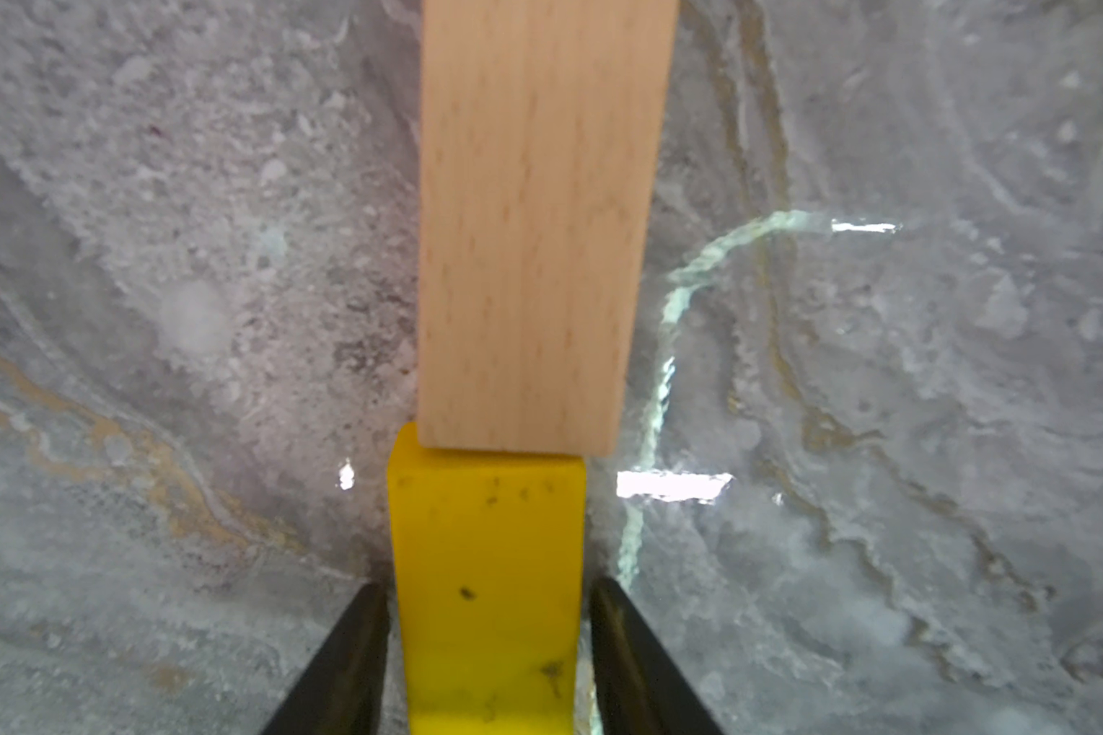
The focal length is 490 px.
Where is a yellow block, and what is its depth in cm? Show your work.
Pixel: (484, 511)
Edge pixels: (398, 595), (579, 595)
Size in pixels = 579 - 398 = 181 px
Actual size ≈ 3.0 cm
Distance = focal length · actual size / size in pixels = 490 · 3.0 / 181 = 8.1 cm
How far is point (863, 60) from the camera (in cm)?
7.0
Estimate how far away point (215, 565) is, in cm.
9.3
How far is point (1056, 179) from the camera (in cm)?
7.5
